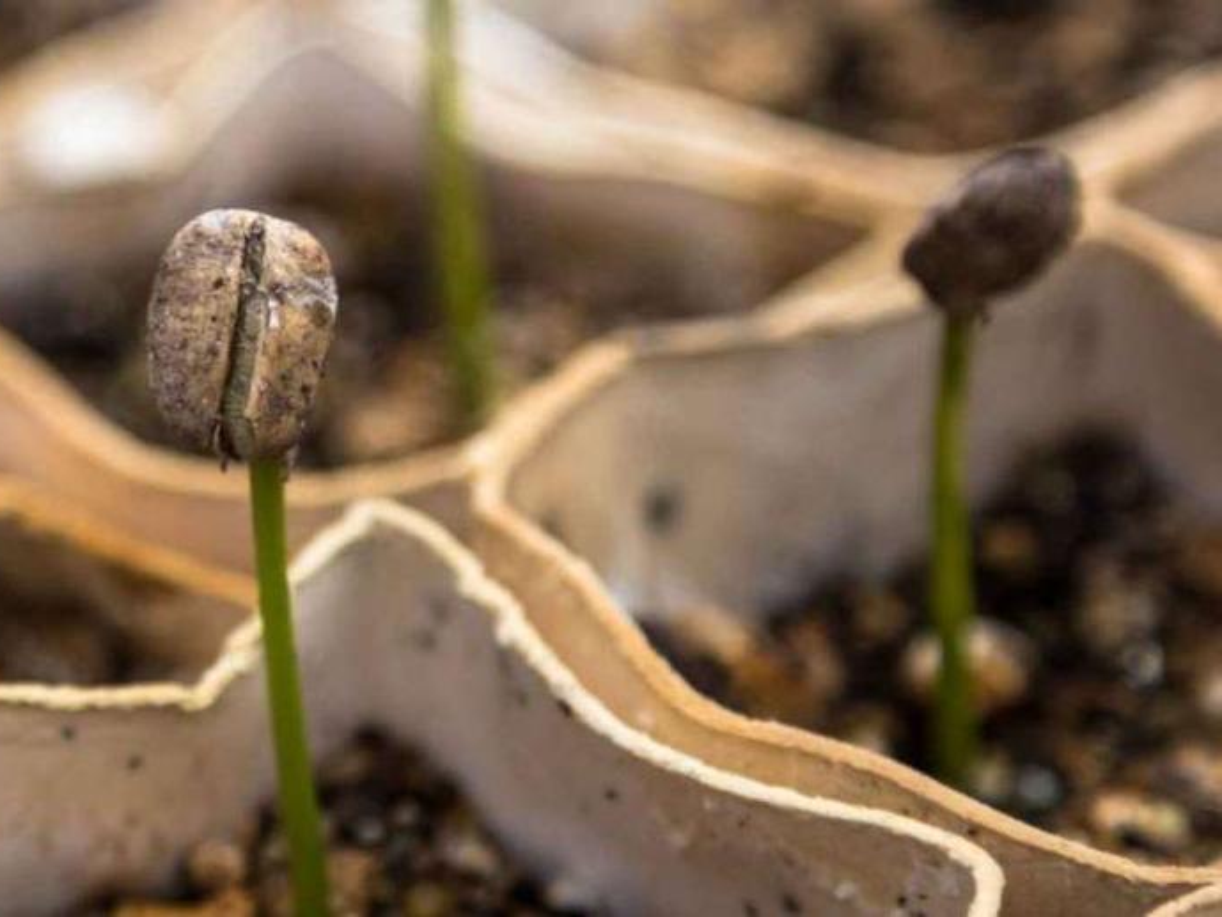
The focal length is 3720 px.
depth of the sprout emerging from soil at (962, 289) 185mm.
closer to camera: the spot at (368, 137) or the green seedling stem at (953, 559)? The green seedling stem at (953, 559).
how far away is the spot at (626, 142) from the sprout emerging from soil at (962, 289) 64mm.
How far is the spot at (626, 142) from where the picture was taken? 247mm.
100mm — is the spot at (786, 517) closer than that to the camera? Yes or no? No.
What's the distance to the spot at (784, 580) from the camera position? 217mm.
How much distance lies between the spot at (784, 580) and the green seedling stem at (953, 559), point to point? 22mm.
